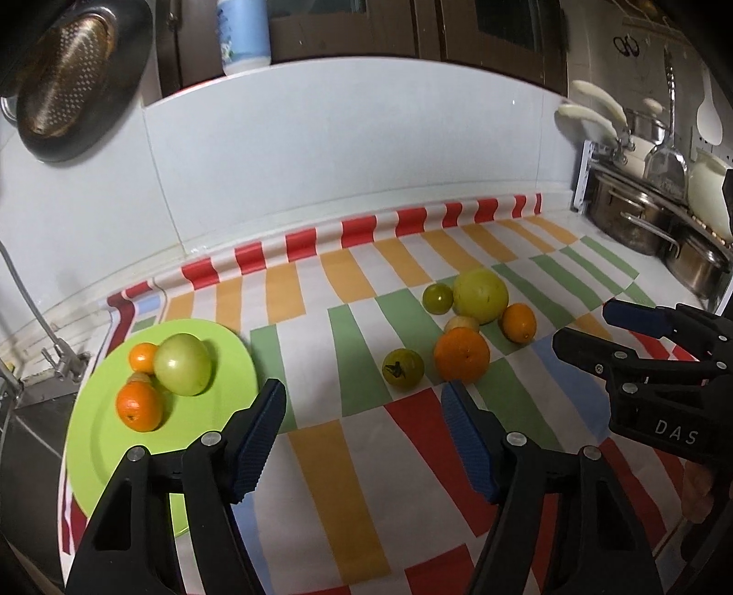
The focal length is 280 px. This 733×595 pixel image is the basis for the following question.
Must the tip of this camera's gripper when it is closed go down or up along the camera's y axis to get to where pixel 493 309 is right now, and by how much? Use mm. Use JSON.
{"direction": "up", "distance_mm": 36}

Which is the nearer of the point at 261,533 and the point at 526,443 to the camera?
the point at 526,443

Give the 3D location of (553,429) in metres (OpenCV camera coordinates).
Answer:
(0.136, 0.084, 0.154)

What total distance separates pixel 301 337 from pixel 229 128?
0.245 m

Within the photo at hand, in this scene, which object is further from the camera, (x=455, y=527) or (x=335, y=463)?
(x=335, y=463)

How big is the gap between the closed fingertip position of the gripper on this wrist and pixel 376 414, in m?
0.065

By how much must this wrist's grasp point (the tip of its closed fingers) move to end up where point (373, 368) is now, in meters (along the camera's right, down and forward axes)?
(0.008, 0.009, 0.084)

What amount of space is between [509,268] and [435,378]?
0.617 feet

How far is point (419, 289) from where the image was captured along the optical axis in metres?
0.284

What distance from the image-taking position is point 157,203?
0.836ft

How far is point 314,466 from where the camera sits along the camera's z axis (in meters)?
0.157

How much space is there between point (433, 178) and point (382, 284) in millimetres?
191

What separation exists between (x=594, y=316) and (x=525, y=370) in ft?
0.431

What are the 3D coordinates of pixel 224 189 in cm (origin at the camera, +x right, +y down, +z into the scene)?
(-16.4, -14.4, 28.2)

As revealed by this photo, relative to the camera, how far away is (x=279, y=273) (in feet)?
1.078

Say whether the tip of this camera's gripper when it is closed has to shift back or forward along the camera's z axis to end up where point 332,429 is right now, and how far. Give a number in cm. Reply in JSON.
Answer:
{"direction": "forward", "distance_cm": 4.7}

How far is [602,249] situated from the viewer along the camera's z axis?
30.9 centimetres

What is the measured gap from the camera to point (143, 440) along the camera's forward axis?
15.8 centimetres

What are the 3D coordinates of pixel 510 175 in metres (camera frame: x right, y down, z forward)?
(0.249, -0.230, 0.391)

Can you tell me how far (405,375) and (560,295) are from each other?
21.8 centimetres

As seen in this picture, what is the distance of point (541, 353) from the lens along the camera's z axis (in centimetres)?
20.6

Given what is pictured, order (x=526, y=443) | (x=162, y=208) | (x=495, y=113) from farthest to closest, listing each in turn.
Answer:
(x=495, y=113) → (x=162, y=208) → (x=526, y=443)

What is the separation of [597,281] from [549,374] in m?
0.197

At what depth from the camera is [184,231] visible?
0.958ft

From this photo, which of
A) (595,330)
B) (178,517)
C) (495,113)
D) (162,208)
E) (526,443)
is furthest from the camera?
(495,113)

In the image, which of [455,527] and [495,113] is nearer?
[455,527]

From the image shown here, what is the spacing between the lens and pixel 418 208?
0.354 meters
